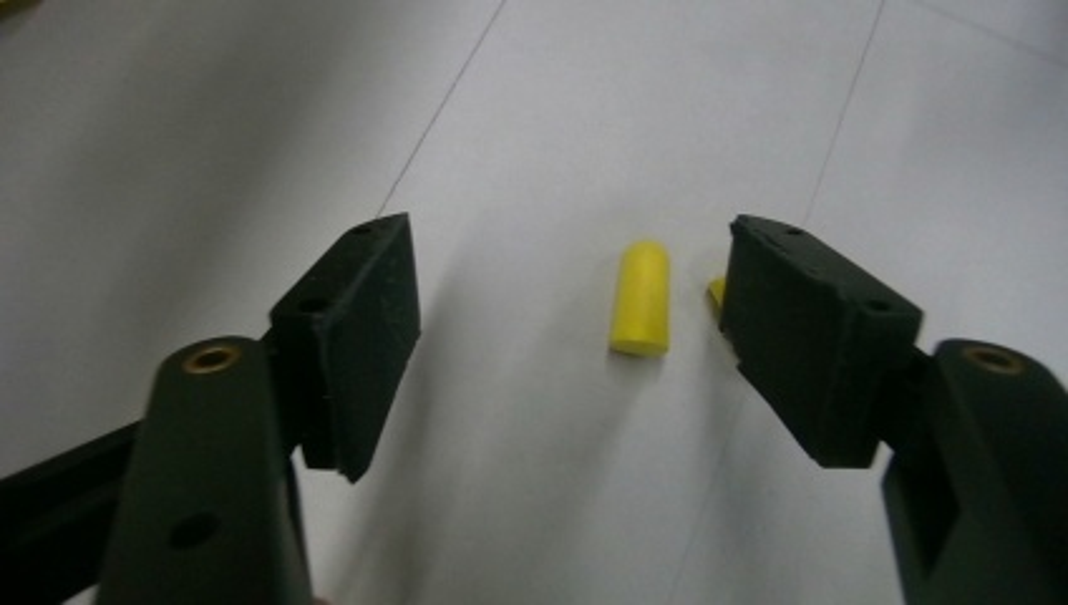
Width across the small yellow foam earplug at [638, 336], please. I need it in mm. 11 mm or so.
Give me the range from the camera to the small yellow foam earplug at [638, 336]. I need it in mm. Roughly 110 mm from the viewpoint.
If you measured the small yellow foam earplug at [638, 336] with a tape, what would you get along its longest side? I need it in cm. Maybe 2.3 cm.
